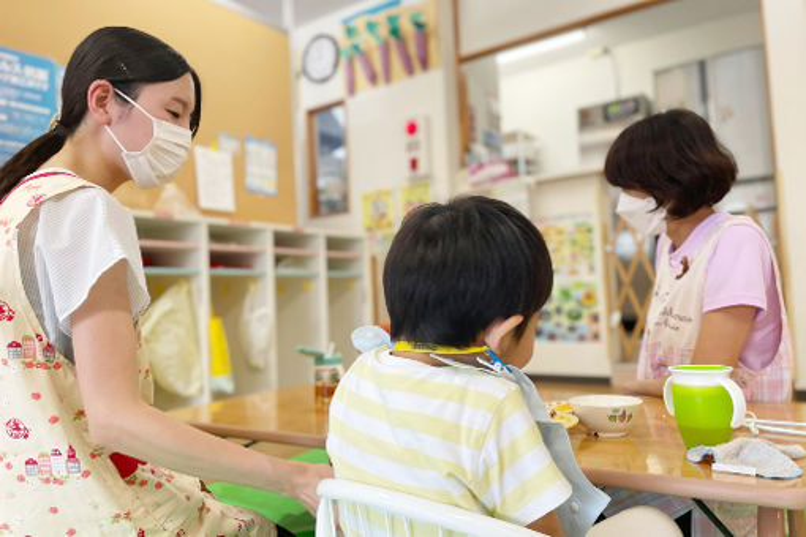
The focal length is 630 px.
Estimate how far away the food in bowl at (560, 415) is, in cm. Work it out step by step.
Opposite edges: (553, 401), (571, 429)
Physical span ≈ 5.6 cm
Span in the image = √((571 − 553)² + (429 − 401)²) = 33 px
Depth = focal length × physical span / span in the image = 630 × 5.6 / 33 = 106.9 cm
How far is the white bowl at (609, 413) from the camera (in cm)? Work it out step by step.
Opposite edges: (567, 401), (643, 401)
Physical span ≈ 11.4 cm
Span in the image = 643 − 567 = 76 px
Depth = focal length × physical span / span in the image = 630 × 11.4 / 76 = 94.5 cm
